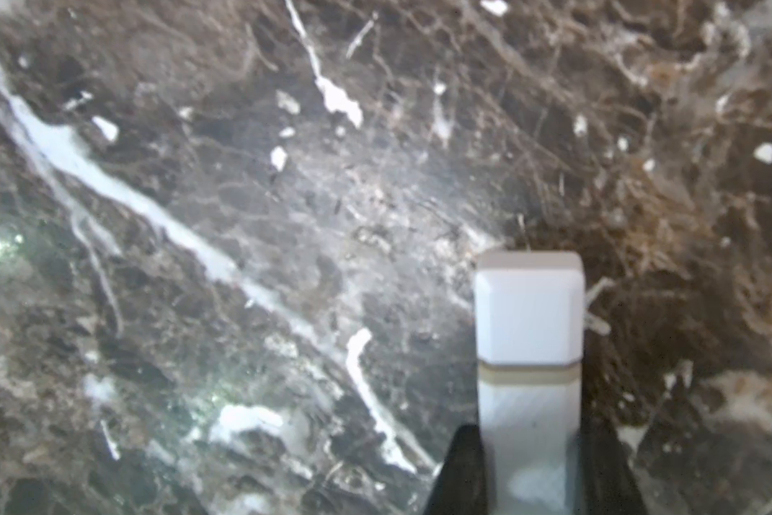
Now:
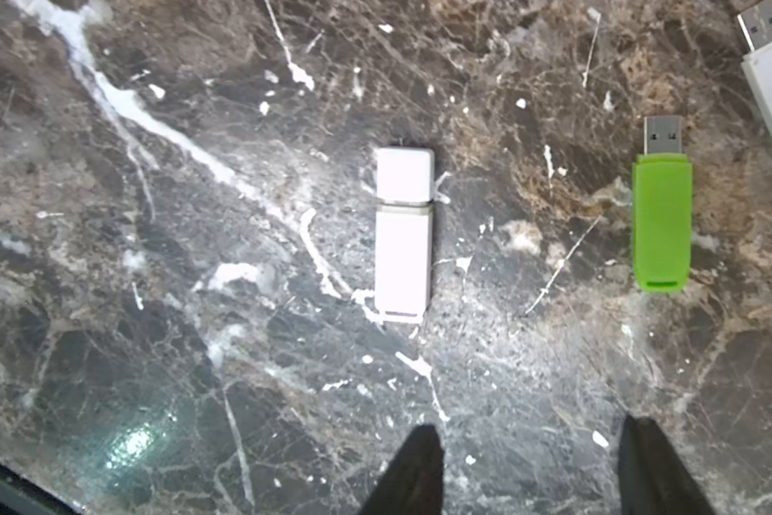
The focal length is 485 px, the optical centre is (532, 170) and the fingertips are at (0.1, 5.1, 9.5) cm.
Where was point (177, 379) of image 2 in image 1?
out of view
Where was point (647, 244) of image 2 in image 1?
out of view
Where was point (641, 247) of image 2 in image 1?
out of view
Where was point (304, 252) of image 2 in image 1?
[354, 398]
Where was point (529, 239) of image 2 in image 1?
[761, 404]
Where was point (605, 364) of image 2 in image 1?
out of view
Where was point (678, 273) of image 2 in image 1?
out of view
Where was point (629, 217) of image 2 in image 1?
out of view
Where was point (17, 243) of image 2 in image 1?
out of view
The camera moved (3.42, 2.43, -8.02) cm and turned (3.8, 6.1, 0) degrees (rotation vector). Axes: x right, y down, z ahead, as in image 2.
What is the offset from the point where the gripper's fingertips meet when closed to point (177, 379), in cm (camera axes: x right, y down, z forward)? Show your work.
Match in image 1: out of view, so can't triangulate
Estimated depth ≈ 18.5 cm
Right of the camera ≈ -13.6 cm
Down from the camera ≈ 7.4 cm
Offset = (right, down, depth) − fingertips = (-13.6, 7.4, 18.5) − (0.1, 5.1, 9.5) = (-13.7, 2.3, 9.0) cm
Between the fingers? no
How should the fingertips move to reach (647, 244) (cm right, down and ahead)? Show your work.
Match in image 1: out of view, so can't triangulate
Estimated depth ≈ 16.1 cm
Right of the camera ≈ 3.8 cm
Down from the camera ≈ 2.3 cm
Offset = (right, down, depth) − fingertips = (3.8, 2.3, 16.1) − (0.1, 5.1, 9.5) = (3.7, -2.8, 6.6) cm
Between the fingers? no
